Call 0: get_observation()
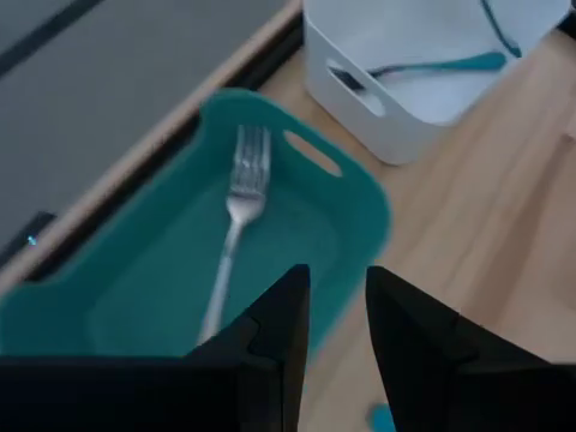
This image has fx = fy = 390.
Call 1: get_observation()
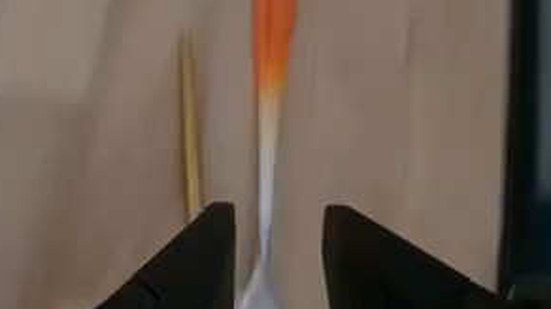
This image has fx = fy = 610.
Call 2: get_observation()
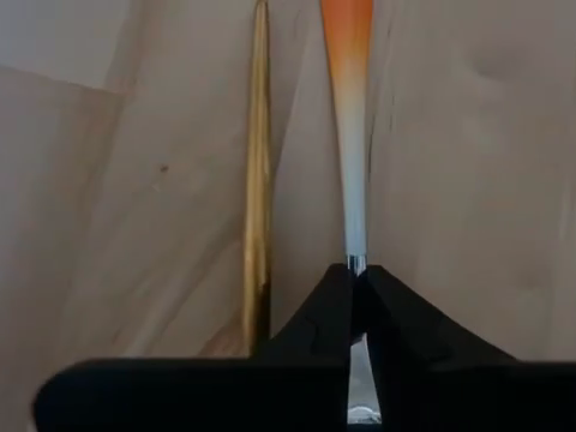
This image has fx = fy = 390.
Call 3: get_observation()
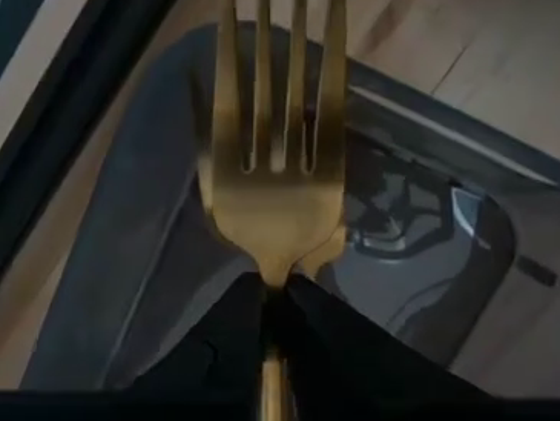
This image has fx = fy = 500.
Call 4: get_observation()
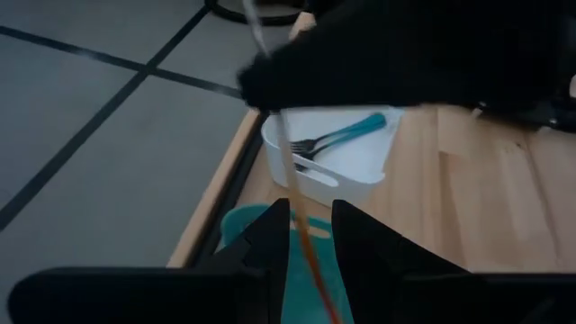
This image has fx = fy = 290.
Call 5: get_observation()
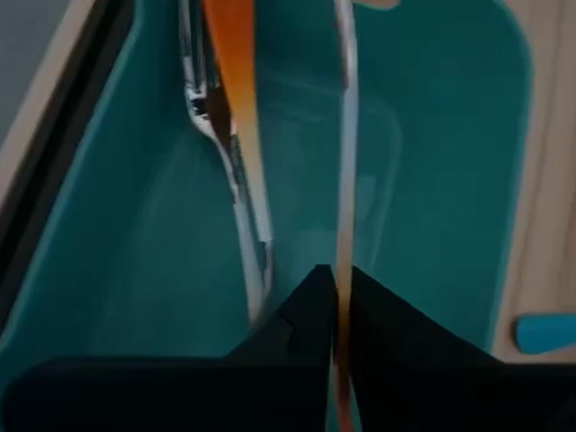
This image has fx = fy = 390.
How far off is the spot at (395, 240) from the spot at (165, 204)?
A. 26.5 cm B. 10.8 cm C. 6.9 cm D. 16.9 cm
B
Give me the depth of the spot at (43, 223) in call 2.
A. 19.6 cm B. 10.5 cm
B
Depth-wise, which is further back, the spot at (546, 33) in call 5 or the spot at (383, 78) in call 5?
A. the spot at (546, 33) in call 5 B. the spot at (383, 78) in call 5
A
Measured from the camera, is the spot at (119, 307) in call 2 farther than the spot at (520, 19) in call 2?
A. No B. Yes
A
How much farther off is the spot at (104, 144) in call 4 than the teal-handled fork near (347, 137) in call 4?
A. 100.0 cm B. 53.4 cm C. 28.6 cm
A
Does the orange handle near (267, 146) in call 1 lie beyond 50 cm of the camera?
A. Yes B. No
B
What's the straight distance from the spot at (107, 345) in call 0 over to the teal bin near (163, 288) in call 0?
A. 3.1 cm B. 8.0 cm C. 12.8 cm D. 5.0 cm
D
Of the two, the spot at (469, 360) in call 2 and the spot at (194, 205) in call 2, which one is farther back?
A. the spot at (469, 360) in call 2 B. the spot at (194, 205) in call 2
B
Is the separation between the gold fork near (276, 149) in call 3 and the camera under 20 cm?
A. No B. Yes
B
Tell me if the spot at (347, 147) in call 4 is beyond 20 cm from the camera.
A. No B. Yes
B
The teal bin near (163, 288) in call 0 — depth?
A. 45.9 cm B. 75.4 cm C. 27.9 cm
C
